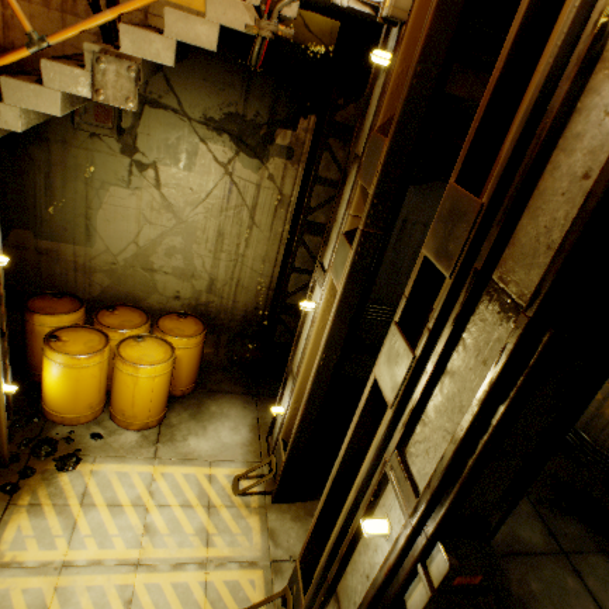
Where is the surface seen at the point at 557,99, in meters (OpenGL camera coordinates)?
(1.16, 0.94, -2.03)

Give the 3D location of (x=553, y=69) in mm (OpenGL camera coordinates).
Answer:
(1176, 1103, -2087)

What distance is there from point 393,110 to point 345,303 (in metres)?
1.89

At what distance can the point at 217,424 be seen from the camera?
23.4ft

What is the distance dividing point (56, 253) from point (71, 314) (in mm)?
1294

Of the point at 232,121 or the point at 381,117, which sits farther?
the point at 232,121

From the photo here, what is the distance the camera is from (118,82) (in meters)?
4.54

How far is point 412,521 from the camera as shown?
8.76ft

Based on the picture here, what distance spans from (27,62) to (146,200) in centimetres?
216

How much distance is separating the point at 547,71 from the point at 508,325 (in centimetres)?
122

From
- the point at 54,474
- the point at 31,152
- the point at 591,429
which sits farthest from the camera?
the point at 591,429

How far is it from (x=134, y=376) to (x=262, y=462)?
2094 mm

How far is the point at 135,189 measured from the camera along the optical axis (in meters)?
7.02

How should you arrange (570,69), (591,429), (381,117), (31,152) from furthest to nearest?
1. (591,429)
2. (31,152)
3. (381,117)
4. (570,69)

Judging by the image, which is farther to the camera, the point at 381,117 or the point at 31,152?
the point at 31,152

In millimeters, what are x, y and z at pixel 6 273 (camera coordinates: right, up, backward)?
(-4690, 476, -7389)

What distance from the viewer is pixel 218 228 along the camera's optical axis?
750 cm

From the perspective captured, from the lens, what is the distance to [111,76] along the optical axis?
14.8 ft

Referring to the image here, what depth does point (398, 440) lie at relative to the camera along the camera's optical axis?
2.99 metres

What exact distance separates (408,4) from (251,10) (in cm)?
152

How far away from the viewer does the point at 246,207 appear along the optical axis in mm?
7390

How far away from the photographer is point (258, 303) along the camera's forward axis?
27.3ft

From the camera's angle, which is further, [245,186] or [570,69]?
[245,186]
